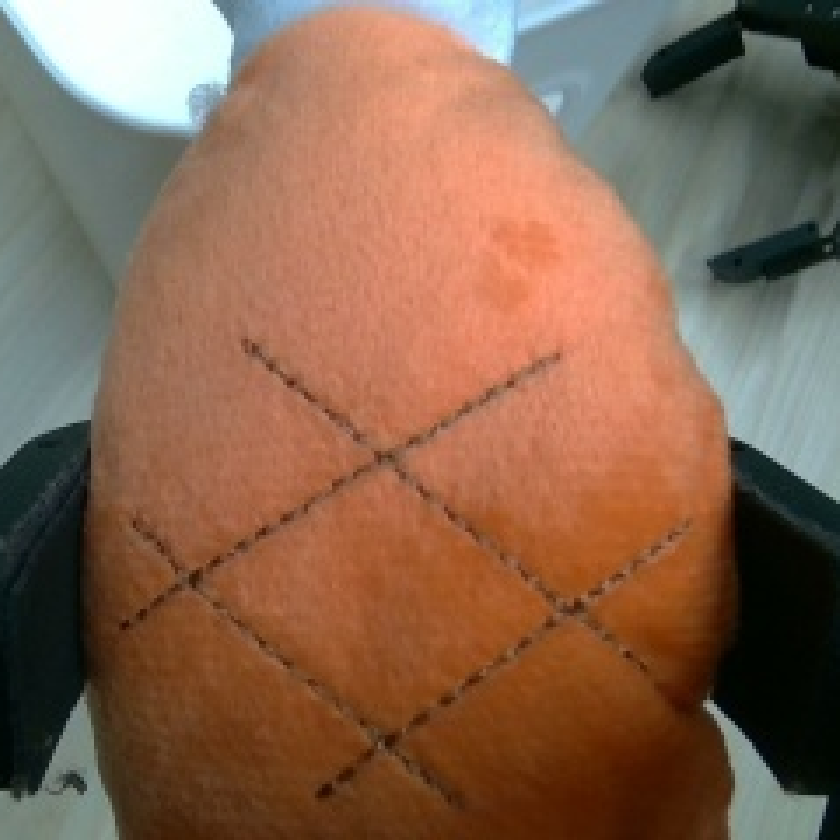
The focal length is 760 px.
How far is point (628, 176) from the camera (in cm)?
33.6
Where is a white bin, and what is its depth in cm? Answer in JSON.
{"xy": [124, 134], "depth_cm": 15.6}
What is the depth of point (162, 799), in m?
0.073
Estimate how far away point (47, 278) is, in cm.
29.1
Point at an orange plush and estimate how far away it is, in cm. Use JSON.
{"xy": [411, 561], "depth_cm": 6.8}
